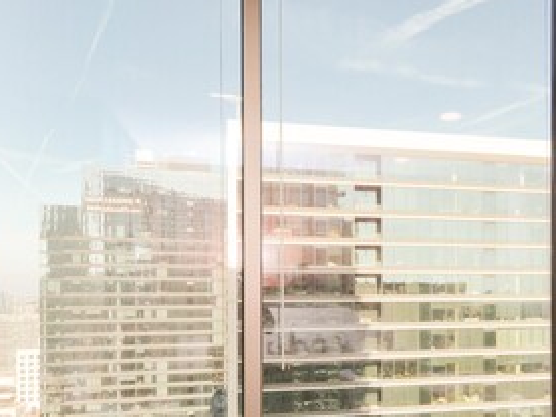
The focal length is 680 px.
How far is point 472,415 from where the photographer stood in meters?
2.64

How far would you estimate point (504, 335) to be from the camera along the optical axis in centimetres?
268

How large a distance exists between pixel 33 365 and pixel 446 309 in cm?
153

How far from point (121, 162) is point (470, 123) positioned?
1.35 meters

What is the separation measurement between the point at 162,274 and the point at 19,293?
46 cm

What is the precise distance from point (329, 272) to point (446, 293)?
1.61ft

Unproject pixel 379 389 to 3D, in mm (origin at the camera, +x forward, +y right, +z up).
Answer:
(2631, 408, -729)

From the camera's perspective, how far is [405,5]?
278 cm

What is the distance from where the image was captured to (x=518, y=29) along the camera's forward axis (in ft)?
9.26

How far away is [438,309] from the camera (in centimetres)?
267

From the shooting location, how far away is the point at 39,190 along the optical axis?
2501 millimetres

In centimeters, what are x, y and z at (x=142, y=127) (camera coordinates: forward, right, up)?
(257, -46, 27)

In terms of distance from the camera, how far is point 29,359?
245cm

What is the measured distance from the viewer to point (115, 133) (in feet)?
8.38

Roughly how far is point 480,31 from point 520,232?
0.85 meters

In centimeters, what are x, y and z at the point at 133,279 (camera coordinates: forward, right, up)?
(250, -49, -26)

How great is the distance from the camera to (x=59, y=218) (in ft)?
8.18

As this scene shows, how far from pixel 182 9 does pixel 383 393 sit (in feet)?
5.37
